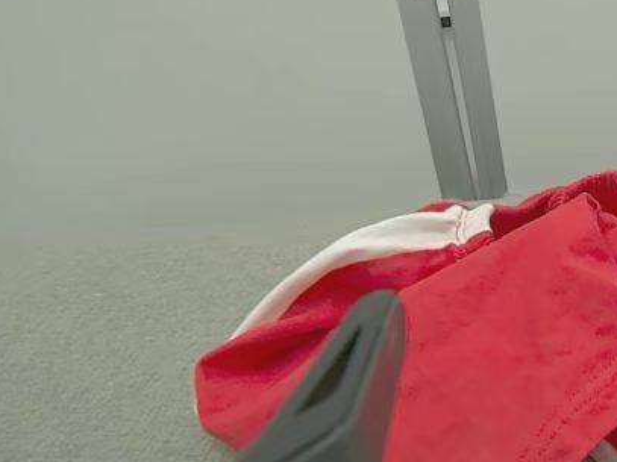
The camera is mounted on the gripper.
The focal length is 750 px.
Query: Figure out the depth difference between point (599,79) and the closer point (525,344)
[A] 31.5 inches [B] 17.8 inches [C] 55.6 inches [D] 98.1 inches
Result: [B] 17.8 inches
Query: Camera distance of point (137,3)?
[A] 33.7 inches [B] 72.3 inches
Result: [A] 33.7 inches
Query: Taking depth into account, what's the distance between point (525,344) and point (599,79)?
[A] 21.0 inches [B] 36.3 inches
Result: [A] 21.0 inches
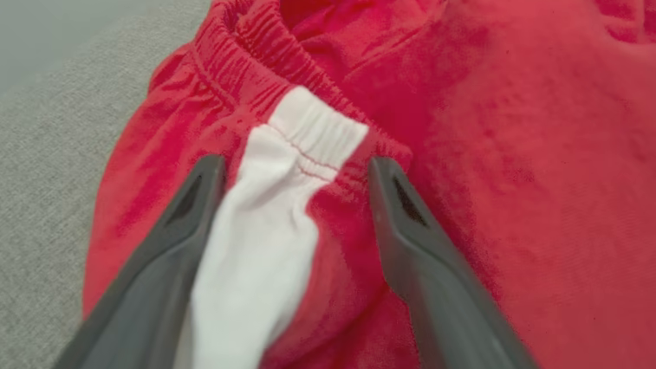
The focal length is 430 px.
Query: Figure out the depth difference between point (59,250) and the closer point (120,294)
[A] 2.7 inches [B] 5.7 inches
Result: [A] 2.7 inches
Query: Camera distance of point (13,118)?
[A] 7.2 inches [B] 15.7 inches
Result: [A] 7.2 inches
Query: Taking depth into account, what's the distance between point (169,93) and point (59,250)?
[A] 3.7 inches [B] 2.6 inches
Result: [B] 2.6 inches
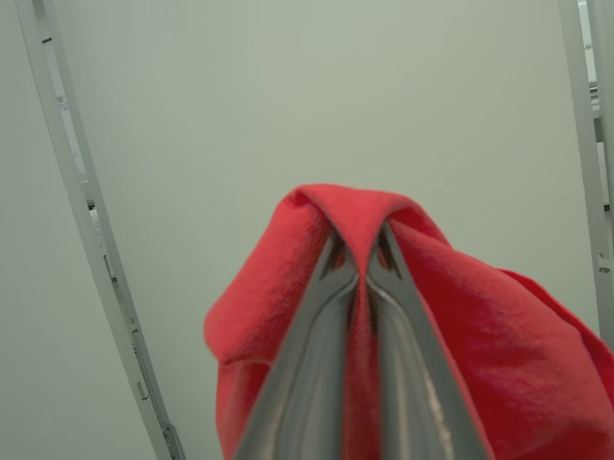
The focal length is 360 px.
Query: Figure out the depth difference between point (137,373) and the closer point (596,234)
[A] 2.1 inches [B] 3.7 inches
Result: [B] 3.7 inches
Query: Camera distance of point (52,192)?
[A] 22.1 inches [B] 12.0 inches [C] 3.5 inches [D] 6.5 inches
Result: [A] 22.1 inches
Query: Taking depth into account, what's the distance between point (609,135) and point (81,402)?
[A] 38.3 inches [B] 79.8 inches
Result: [A] 38.3 inches
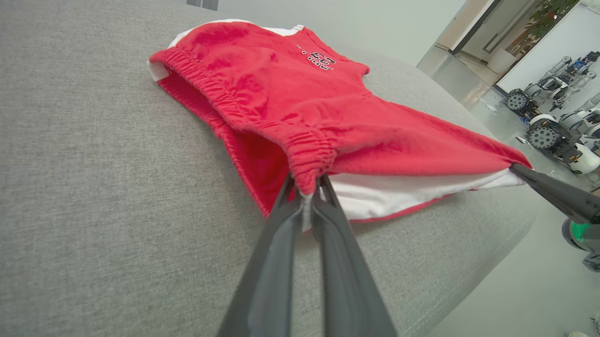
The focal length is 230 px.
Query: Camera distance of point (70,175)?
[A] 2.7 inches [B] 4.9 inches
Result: [B] 4.9 inches
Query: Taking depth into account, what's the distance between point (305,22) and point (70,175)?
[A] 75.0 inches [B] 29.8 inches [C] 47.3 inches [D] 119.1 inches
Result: [B] 29.8 inches
